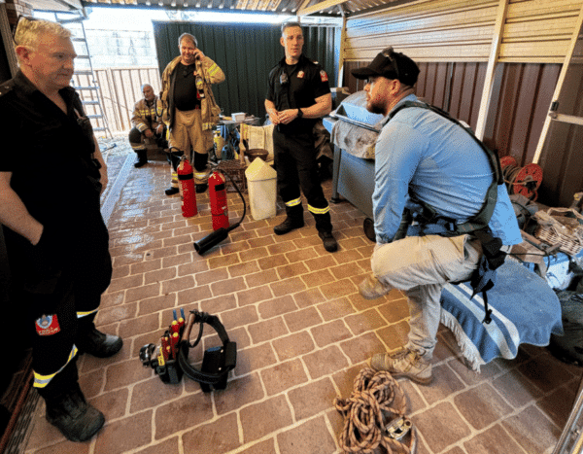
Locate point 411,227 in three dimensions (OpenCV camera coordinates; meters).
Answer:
(0.77, 0.01, 2.11)

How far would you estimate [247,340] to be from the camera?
8.75 feet

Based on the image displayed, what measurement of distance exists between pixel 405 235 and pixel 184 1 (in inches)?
299

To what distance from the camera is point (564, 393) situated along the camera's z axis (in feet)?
7.34

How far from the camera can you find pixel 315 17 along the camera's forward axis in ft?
26.5

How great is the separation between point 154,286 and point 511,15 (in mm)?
4873

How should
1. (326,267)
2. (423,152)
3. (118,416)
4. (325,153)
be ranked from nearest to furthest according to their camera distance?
1. (423,152)
2. (118,416)
3. (326,267)
4. (325,153)

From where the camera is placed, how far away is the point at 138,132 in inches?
269

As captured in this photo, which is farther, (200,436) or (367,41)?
(367,41)

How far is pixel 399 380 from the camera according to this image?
232 centimetres

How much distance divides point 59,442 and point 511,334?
9.50 ft

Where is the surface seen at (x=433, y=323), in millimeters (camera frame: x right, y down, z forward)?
(926, 626, 2146)

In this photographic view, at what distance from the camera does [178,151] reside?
213 inches

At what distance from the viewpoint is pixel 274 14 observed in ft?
25.9

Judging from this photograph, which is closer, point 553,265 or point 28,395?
point 28,395

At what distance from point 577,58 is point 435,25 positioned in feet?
7.06

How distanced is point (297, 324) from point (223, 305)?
727mm

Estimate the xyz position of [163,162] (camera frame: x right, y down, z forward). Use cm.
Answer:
(-289, -145, 746)

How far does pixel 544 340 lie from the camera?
7.20 feet

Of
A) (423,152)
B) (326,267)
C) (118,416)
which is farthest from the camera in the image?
(326,267)

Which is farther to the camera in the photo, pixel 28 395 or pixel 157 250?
pixel 157 250

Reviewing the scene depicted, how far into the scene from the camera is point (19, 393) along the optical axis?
7.29ft

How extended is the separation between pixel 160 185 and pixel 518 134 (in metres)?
5.55
